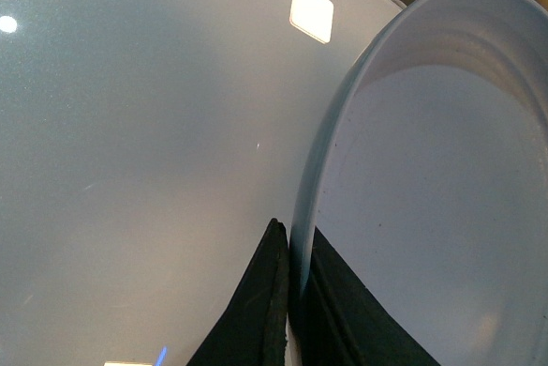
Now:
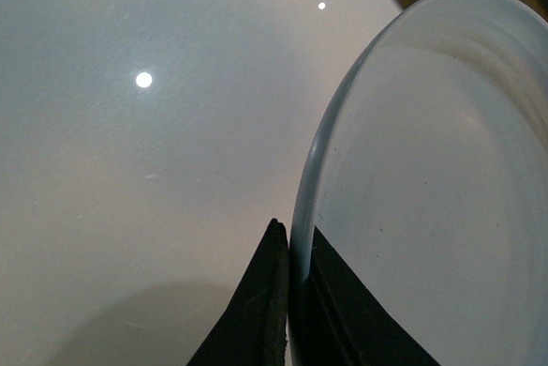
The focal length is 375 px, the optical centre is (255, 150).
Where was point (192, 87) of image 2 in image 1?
out of view
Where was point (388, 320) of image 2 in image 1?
on the gripper
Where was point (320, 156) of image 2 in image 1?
moved
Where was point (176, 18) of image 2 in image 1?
out of view
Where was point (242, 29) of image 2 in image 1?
out of view
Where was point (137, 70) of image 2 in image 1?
out of view
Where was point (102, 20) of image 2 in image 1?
out of view
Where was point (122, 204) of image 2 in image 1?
out of view
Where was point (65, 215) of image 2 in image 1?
out of view
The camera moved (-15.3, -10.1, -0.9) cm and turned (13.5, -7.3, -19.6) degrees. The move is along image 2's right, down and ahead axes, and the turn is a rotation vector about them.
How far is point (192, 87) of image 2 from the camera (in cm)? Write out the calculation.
In image 1: out of view, so can't triangulate
Estimated depth: about 34.6 cm
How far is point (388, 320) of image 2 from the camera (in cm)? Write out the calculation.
In image 1: it moves with the camera, so can't triangulate
Estimated depth: about 6.7 cm
